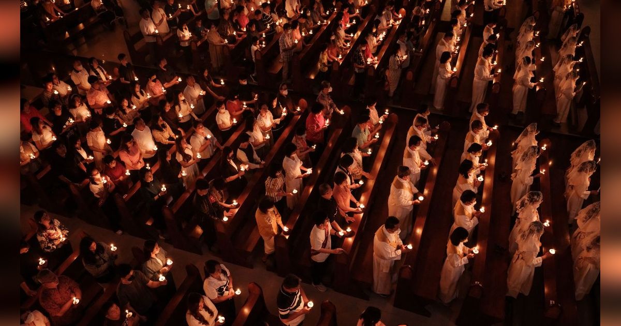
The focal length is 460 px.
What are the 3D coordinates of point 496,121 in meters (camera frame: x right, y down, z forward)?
(3.51, -0.79, 8.65)

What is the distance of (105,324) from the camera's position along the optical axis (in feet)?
16.4

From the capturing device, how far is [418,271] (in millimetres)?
6062

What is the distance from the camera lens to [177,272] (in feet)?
21.9

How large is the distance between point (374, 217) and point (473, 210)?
1.60m

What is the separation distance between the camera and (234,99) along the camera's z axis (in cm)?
825

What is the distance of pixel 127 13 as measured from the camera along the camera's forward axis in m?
13.0

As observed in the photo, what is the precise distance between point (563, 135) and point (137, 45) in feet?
33.6

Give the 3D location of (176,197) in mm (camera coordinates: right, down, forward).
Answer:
(-2101, 546, 7148)

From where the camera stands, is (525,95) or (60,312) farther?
(525,95)

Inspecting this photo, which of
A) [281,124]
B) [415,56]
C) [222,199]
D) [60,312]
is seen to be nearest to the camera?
[60,312]

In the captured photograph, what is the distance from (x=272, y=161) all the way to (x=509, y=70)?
5.72 meters

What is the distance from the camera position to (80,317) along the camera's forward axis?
562 centimetres

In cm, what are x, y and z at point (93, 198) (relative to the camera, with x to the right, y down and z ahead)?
(-342, 56, 721)

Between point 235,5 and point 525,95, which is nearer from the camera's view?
point 525,95

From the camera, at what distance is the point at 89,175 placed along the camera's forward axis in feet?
22.1

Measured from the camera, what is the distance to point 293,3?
11.3m

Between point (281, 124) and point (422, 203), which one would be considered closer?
point (422, 203)

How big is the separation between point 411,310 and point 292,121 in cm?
387

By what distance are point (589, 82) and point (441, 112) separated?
2844 millimetres

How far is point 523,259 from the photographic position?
561cm

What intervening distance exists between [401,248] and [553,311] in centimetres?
178

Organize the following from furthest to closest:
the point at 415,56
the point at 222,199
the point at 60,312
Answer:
the point at 415,56, the point at 222,199, the point at 60,312
